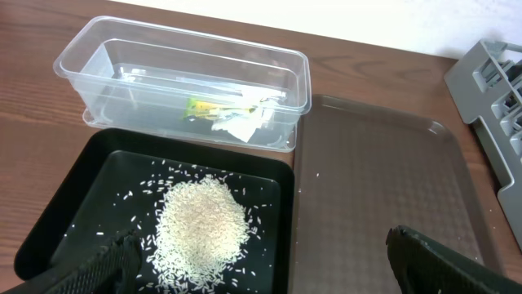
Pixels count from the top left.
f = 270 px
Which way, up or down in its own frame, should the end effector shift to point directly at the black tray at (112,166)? In the gripper's frame, the vertical direction toward the black tray at (112,166) is down.
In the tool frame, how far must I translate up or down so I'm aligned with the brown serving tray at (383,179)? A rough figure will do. For the arm to point straight at the brown serving tray at (383,179), its up/down shift in gripper coordinates is 159 mm down.
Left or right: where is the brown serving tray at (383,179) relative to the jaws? To grasp the brown serving tray at (383,179), the jaws have to slide right.
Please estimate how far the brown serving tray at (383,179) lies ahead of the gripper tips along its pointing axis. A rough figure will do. Ignoring sideways offset, the brown serving tray at (383,179) is ahead of the fingertips along the approach axis by 286 mm.
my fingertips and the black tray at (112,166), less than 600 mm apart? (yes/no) Yes
